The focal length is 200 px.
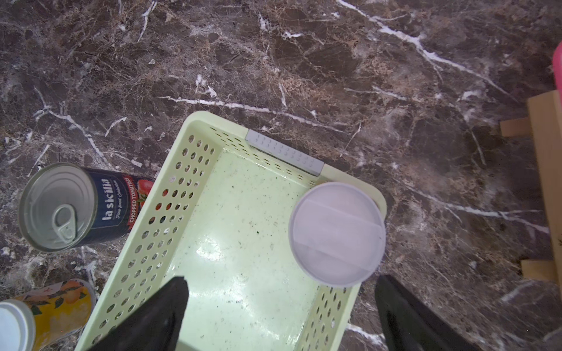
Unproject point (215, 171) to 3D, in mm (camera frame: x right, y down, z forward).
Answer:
(-87, -6, 273)

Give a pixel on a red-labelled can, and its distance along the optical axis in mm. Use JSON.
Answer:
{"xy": [105, 205], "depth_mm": 182}

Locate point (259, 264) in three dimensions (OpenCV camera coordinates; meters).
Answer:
(-0.025, 0.106, 0.254)

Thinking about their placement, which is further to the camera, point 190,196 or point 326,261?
point 190,196

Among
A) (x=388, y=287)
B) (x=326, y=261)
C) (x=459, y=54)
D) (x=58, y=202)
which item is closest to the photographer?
(x=388, y=287)

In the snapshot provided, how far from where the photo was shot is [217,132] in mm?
220

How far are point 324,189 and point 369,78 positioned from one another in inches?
8.31

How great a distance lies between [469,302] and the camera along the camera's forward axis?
0.757 feet

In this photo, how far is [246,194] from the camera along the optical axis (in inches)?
10.50

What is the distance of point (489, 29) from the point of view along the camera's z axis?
26.6 centimetres

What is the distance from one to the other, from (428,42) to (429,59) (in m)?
0.024

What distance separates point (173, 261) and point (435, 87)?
0.414 meters

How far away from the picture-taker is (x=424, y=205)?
0.247m

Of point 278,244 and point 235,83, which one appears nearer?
point 278,244

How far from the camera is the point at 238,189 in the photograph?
0.268m

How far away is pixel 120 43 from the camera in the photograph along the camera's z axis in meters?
0.317

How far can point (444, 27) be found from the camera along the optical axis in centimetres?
27.2

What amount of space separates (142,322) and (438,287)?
30.2 cm
